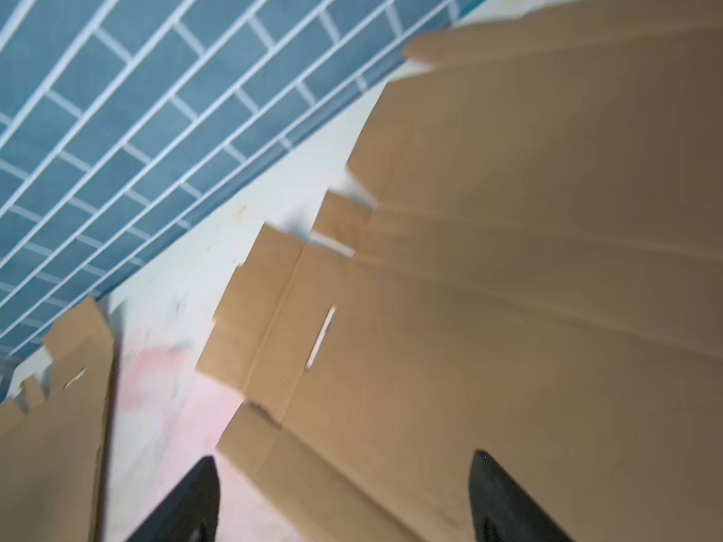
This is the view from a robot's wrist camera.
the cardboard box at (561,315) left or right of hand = Right
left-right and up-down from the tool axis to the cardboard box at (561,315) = 14.6 centimeters to the right, 3.0 centimeters down
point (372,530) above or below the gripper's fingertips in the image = Below
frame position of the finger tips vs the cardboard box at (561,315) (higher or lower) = Lower
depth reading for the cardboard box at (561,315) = 21.8 centimeters
